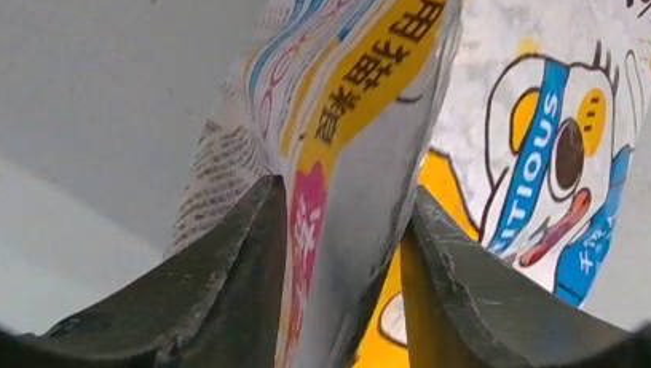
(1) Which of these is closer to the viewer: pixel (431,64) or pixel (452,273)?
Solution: Pixel (452,273).
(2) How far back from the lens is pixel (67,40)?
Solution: 416 mm.
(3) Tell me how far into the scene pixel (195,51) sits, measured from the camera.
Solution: 410 mm.
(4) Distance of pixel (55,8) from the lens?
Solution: 415 mm.
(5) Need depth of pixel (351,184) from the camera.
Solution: 149 mm.
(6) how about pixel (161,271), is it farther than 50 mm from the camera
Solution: Yep.
